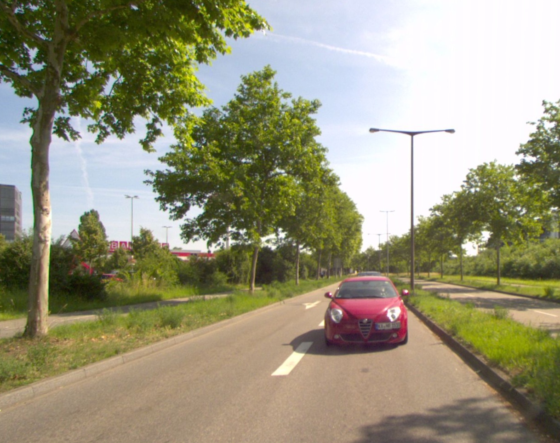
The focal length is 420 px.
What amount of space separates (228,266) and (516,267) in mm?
42754

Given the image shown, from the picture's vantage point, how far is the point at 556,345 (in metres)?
6.87

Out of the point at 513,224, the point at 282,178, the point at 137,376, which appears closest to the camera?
the point at 137,376

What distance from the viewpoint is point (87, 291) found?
2273 cm

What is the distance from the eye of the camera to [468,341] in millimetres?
7289

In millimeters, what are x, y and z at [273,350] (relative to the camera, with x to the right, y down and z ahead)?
(-92, 2836, 9163)

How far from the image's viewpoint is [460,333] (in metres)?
8.02

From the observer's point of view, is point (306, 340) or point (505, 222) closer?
point (306, 340)

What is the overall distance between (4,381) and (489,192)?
33362mm

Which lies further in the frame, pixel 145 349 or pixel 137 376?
pixel 145 349

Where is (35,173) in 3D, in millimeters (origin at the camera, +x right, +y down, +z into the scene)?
(-4458, -826, 9368)

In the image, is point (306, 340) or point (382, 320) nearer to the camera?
point (382, 320)

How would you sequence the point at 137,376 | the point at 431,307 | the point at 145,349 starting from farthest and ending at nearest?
the point at 431,307
the point at 145,349
the point at 137,376

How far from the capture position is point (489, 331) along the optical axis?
7.84 m

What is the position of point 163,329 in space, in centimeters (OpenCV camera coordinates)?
(-301, 296, 1201)

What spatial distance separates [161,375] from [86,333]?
5282 millimetres

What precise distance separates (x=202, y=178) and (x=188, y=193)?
2.04 meters

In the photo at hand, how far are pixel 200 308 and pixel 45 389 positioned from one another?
10.7 meters

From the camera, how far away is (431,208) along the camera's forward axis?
51.0 m

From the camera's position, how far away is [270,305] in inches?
757

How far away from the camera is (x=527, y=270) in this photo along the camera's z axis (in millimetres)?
52139

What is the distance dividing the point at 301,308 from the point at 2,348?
1146 centimetres

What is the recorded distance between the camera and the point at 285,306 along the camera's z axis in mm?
20848
